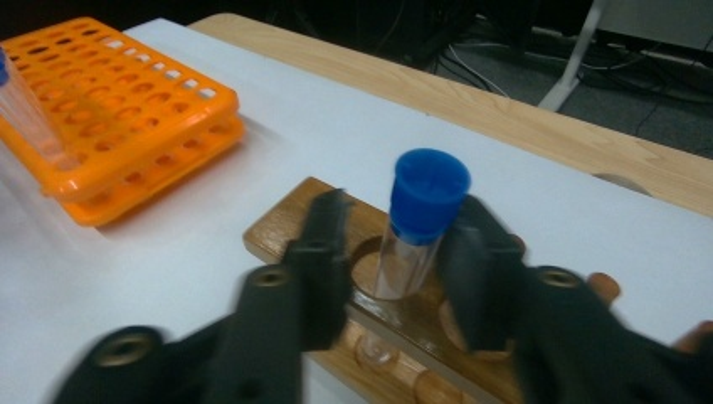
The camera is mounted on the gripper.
Query: Does the blue cap at (431, 184) lie closer to the camera than the orange rack at (142, 115), or farther from it?
Result: closer
Query: With respect to the blue cap at (431, 184), does the orange rack at (142, 115) appear down or up in the frame?
Result: up
Query: The blue cap at (431, 184) is fixed in place; which horizontal direction should the orange rack at (142, 115) be shifted to reach it?
Result: right
